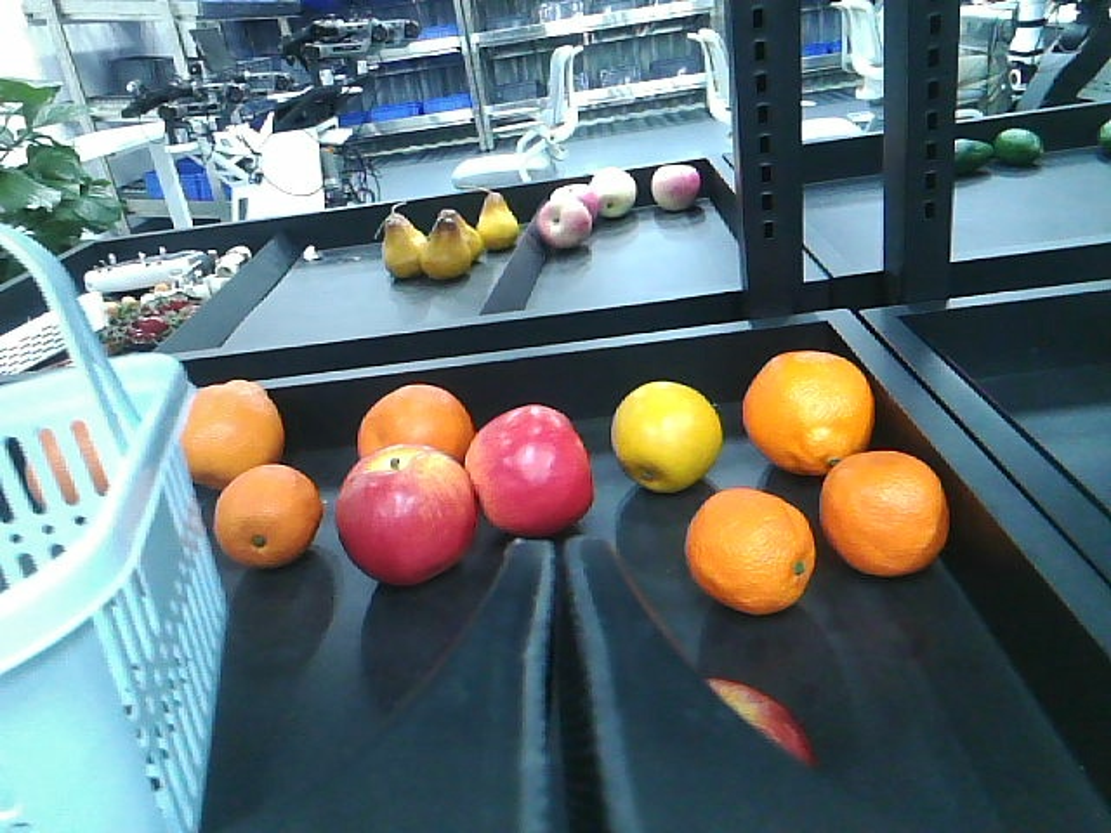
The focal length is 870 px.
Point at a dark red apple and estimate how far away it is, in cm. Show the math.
Position in the image: (526, 460)
Edges: (507, 411), (555, 534)
Apparent span = √((555 - 507)² + (534 - 411)²) = 132 px
True span ≈ 9.3 cm
Depth = focal length · true span / apparent span = 870 · 9.3 / 132 = 61.3 cm
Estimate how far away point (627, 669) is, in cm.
8.4
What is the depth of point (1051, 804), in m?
0.396
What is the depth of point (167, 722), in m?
0.368
